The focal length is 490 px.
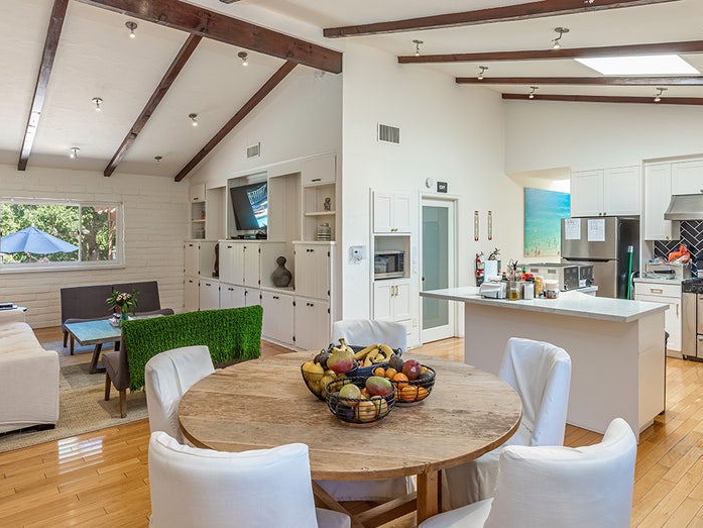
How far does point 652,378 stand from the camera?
3.44m

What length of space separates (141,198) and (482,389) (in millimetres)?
8010

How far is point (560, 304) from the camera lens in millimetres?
3528

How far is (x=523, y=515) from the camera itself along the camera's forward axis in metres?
1.23

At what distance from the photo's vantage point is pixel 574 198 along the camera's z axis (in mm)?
6583

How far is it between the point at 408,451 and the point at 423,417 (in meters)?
0.27

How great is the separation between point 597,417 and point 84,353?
5.56 metres

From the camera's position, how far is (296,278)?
602 cm

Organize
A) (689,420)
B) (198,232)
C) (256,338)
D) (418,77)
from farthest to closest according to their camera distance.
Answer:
(198,232) → (418,77) → (256,338) → (689,420)

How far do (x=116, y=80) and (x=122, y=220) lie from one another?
3.39 m

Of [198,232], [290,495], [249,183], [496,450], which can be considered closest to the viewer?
[290,495]

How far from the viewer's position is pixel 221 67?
564 cm

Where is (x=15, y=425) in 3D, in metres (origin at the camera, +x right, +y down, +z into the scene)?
(-2.39, 1.15, 3.49)

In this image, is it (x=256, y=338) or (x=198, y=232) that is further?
(x=198, y=232)

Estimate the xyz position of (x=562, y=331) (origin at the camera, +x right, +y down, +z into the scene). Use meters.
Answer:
(1.57, 0.50, 3.62)

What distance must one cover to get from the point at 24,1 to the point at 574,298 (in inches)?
205

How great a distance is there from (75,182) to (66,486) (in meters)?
6.46

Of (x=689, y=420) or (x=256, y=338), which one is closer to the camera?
(x=689, y=420)

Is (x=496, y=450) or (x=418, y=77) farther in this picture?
(x=418, y=77)

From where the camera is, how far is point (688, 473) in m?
2.86

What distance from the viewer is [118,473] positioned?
297 cm

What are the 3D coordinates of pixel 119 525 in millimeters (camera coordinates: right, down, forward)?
(-1147, 1293, 2420)

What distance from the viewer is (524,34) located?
4.19m
